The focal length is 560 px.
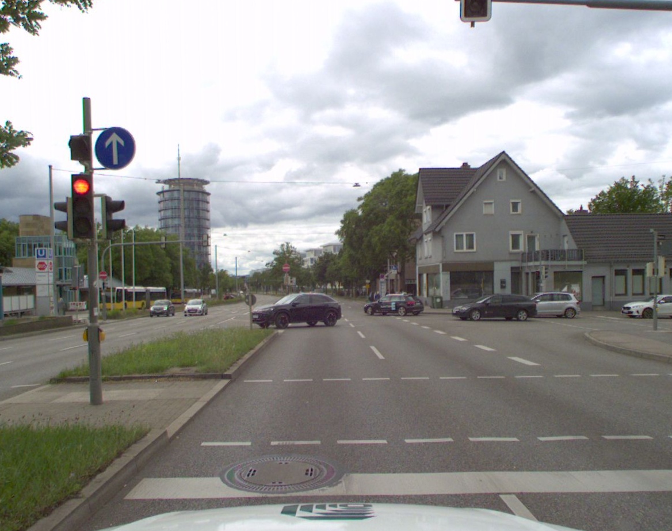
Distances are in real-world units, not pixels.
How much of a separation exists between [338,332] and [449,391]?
13.1 meters

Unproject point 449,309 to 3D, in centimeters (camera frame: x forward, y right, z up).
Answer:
(4122, 826, -328)

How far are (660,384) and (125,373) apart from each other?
9.09 meters

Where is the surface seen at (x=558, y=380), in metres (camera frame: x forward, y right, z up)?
(9.54, 3.78, -1.95)

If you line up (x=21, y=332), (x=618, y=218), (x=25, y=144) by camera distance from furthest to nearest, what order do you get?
(x=618, y=218), (x=21, y=332), (x=25, y=144)

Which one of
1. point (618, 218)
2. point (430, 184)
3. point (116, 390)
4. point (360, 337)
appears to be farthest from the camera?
point (430, 184)

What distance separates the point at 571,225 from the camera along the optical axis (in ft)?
140

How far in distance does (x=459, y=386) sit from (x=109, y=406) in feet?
17.5

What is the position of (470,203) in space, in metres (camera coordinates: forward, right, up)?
(44.22, 10.40, 4.65)

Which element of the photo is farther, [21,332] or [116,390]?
[21,332]

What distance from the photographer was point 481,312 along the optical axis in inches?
1187

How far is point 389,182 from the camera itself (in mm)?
63127

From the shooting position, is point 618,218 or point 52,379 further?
point 618,218

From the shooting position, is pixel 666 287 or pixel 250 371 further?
pixel 666 287

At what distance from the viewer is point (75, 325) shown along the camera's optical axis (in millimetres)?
34063

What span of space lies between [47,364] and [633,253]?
39.4 m

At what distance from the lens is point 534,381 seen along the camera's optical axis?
9453mm

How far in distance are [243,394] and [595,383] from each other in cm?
570

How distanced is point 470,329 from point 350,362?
451 inches

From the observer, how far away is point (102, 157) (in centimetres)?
778

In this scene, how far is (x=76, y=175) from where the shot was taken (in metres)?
7.45

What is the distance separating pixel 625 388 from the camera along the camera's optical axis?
8657mm

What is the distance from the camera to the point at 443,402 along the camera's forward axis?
301 inches
